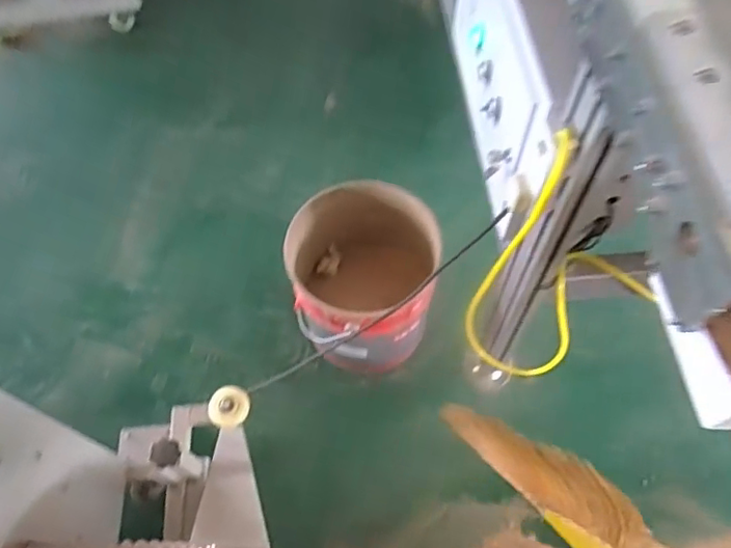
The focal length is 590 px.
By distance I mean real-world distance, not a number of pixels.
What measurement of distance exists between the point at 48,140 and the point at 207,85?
488 mm

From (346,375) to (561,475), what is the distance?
0.484 meters

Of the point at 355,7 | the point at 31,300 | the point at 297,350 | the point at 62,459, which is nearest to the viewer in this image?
the point at 62,459

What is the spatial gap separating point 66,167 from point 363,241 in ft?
3.197

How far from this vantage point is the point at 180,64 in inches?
71.71

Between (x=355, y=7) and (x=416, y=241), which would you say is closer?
(x=416, y=241)

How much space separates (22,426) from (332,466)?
0.653 m

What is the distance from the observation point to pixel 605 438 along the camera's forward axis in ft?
4.164

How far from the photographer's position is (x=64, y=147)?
1.729 metres

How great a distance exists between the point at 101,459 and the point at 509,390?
32.82 inches

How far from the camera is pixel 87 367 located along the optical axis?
4.569 ft

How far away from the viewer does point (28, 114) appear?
1.769 m

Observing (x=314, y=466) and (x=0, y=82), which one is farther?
(x=0, y=82)

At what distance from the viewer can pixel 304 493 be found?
3.977 ft

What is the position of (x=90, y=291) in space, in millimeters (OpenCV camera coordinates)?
(-666, 42, 1442)

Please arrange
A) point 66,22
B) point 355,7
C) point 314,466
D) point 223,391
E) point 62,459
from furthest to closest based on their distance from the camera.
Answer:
point 355,7, point 66,22, point 314,466, point 223,391, point 62,459

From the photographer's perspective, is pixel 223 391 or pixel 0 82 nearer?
pixel 223 391

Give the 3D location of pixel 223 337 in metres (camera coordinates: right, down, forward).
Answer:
(-0.335, 0.151, 1.406)

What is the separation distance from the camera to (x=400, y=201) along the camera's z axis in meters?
1.185

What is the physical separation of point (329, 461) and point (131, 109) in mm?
1234

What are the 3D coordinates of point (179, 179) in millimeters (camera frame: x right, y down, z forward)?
(-503, -256, 1604)

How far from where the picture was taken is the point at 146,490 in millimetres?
1166

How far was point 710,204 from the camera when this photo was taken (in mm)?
425
